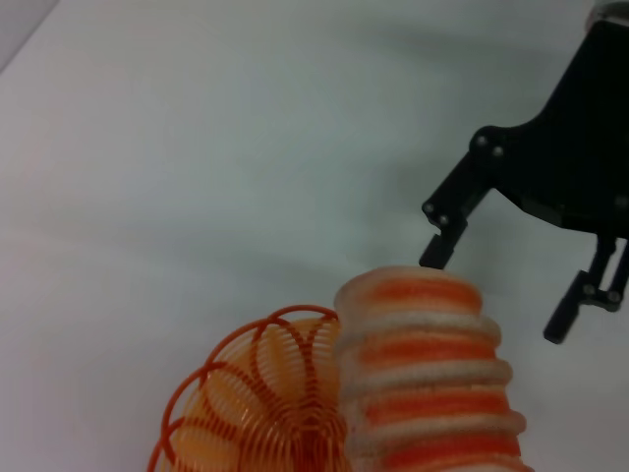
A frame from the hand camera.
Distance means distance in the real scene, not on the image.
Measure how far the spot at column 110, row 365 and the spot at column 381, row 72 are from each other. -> That's roughly 31.5 centimeters.
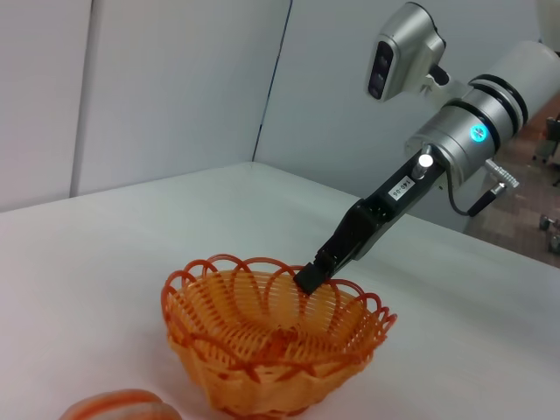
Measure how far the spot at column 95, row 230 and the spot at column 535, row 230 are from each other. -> That's roughly 373.6 centimeters.
